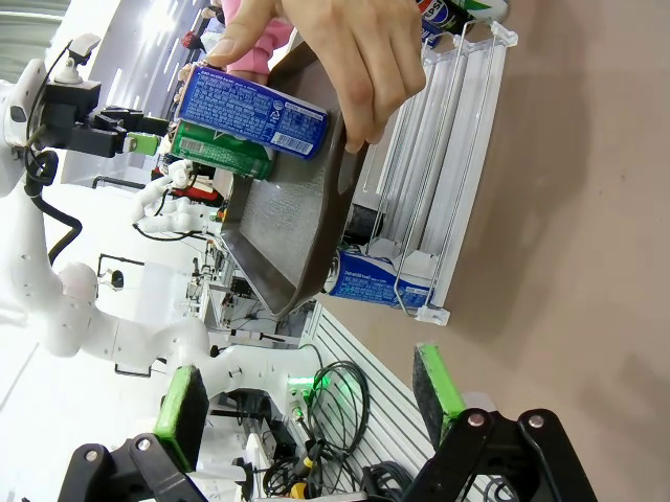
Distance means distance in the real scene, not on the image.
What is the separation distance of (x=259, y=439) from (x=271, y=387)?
0.346m

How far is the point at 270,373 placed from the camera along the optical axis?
917 mm

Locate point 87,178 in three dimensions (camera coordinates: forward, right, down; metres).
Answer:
(4.339, -3.407, -1.133)

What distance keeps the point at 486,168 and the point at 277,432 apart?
97.2cm

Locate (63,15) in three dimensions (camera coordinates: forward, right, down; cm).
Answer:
(292.2, -322.5, -290.4)

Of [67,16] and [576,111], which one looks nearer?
[576,111]

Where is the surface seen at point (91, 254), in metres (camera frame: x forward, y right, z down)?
(3.832, -2.881, -0.076)

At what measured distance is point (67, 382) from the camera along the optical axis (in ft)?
10.075

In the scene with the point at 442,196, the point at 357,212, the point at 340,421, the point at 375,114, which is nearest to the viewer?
the point at 375,114

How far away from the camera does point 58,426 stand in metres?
2.553

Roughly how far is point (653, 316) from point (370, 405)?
63.7 cm

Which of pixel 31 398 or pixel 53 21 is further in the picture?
pixel 53 21

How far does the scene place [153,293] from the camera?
274.1 centimetres

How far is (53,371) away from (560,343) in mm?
4368

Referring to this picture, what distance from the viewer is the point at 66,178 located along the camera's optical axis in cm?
372.9

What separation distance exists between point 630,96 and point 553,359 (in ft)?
0.831

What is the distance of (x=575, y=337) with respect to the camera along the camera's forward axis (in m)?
0.277

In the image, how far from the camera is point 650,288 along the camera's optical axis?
0.222m

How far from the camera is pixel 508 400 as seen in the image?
1.069 feet

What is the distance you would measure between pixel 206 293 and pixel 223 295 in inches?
30.63

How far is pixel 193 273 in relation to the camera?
2.929 meters

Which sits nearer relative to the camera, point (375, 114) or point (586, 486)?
point (586, 486)

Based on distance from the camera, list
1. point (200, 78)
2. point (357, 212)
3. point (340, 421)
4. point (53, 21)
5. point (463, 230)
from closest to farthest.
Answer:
point (200, 78) → point (463, 230) → point (357, 212) → point (340, 421) → point (53, 21)
